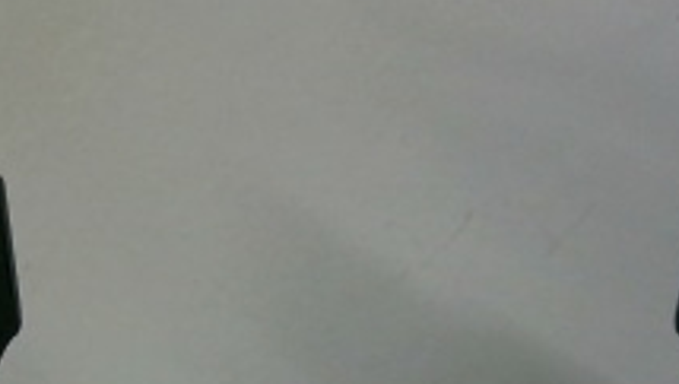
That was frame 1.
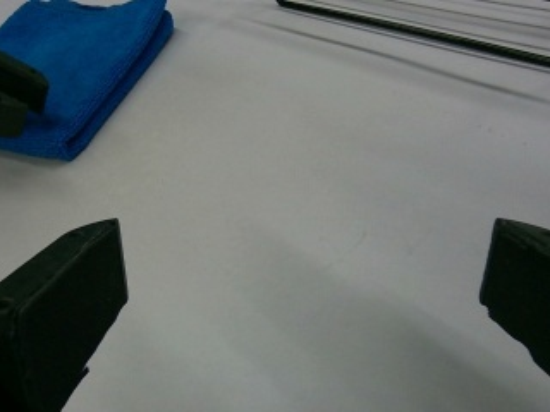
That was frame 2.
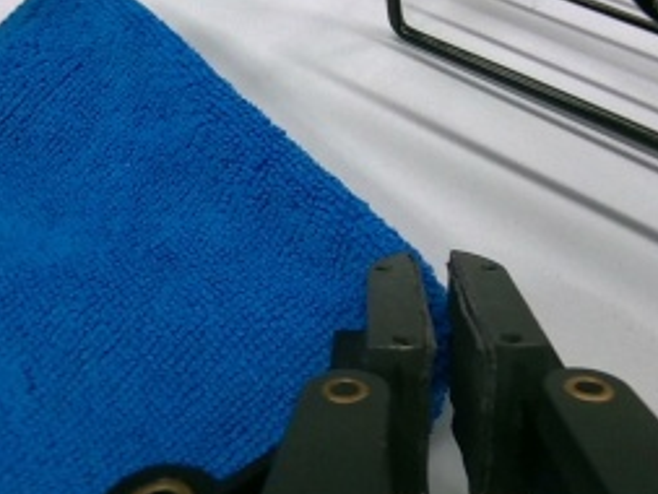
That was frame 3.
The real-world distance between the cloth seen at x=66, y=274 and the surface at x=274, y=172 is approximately 5.1 centimeters.
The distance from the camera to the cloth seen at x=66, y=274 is 13.1 centimeters.
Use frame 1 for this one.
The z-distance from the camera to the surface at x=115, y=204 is 17.4 centimeters.
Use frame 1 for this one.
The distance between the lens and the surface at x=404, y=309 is 14.7 centimeters.
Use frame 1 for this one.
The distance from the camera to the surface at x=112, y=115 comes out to 19.2 centimeters.
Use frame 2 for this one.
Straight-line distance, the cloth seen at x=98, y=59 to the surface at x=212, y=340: 21.8 centimeters.
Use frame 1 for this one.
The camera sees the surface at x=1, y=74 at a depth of 21.0 centimeters.
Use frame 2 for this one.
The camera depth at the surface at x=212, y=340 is 13.8 centimeters.
